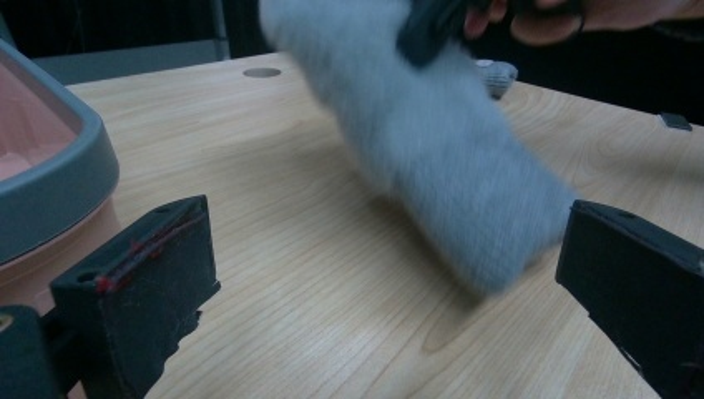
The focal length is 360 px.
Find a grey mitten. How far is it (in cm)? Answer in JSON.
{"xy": [439, 152], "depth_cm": 17.2}
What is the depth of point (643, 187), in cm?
26.2
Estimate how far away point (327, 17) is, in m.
0.173
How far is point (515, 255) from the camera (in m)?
0.153
